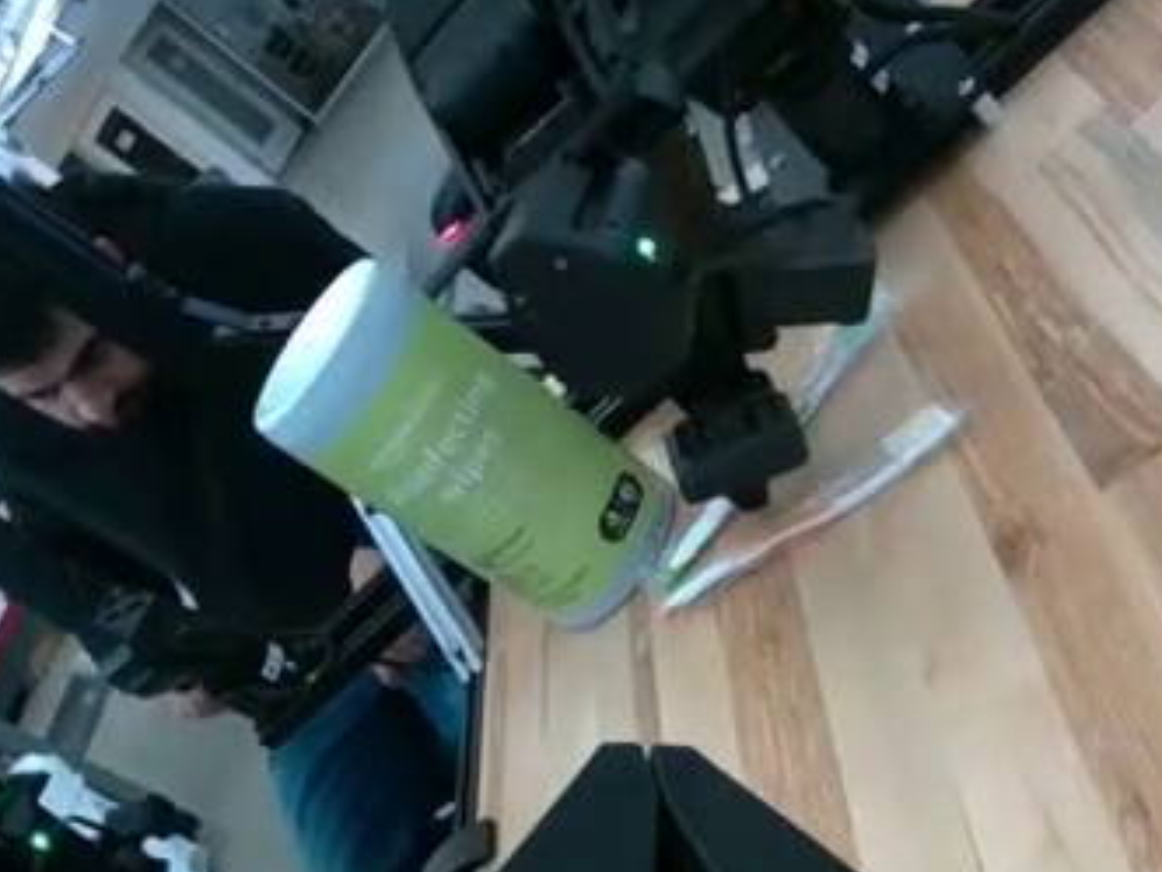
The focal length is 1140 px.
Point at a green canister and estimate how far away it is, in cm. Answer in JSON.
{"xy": [404, 404], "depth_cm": 55.7}
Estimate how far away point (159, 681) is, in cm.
89.6
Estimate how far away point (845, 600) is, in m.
0.492
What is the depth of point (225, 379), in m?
0.706
